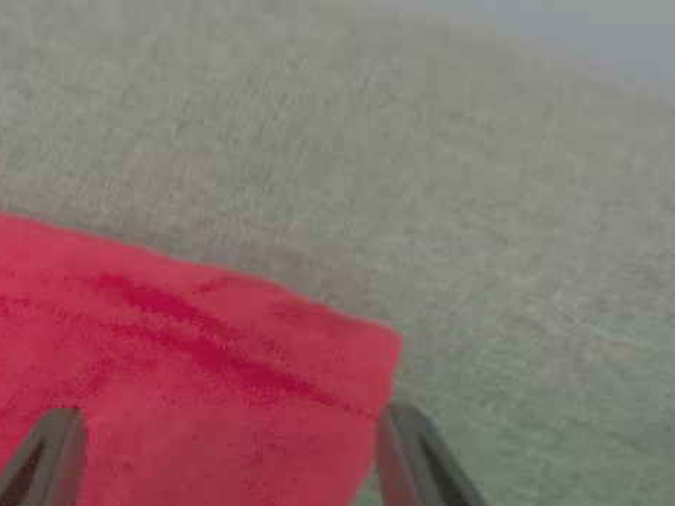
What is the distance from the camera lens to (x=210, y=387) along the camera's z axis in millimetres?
154

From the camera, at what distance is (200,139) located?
179mm

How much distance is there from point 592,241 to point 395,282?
4.9cm

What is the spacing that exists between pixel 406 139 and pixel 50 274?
0.09 m

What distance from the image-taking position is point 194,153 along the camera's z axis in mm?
177

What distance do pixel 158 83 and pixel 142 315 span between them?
63mm

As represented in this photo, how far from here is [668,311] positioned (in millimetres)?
181

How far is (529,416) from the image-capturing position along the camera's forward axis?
16.4 centimetres

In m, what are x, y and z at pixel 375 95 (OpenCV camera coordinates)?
(0.009, -0.039, 0.188)

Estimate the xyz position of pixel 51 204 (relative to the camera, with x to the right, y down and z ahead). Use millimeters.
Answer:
(-68, -12, 166)

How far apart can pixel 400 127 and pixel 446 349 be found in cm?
5.7

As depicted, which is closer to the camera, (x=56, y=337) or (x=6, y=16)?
(x=56, y=337)

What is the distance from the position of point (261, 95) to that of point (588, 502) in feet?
0.39

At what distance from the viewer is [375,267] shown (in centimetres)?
17.3

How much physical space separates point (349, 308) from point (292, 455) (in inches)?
1.44

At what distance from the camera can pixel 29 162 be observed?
0.17 metres

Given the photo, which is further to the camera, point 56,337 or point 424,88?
point 424,88

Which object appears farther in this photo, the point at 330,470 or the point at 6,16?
the point at 6,16

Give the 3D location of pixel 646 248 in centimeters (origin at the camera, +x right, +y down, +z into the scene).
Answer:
(7.2, -0.1, 18.6)

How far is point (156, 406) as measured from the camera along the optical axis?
0.489 feet

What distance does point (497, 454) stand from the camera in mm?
159
